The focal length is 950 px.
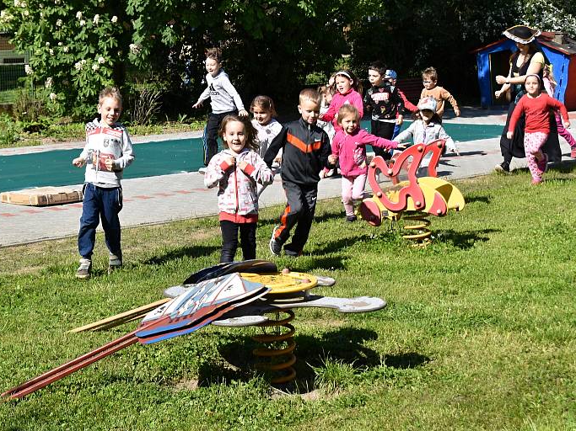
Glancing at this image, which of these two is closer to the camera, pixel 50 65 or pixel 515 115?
pixel 515 115

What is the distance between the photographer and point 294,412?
17.4 feet

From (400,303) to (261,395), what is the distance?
2.05 metres

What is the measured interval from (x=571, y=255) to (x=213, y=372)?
4206mm

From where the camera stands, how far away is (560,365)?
5.78 meters

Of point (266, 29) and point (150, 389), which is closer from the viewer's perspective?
point (150, 389)

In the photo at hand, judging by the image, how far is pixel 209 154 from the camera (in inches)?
604

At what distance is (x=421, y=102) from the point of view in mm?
13668

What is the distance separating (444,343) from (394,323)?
1.75 feet

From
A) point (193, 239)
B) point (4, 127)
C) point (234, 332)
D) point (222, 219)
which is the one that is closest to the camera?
point (234, 332)

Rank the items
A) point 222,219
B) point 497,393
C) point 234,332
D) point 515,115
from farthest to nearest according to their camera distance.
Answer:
point 515,115
point 222,219
point 234,332
point 497,393

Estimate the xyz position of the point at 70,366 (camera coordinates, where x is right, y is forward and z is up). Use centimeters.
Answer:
(-119, 521, -83)

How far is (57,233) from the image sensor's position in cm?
1071

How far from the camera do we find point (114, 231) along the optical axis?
8.75 metres

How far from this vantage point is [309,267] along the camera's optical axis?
865 cm

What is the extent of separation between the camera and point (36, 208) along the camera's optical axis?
487 inches

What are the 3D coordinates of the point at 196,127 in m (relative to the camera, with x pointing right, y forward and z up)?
(-2.32, 24.01, 2.22)

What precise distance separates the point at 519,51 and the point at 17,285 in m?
8.77

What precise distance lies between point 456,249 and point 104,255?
3.48 metres

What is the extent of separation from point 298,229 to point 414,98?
69.7ft

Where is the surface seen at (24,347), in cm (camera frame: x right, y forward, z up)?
(-178, 644, -89)

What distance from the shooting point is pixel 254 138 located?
7.82 m

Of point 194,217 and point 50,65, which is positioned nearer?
point 194,217
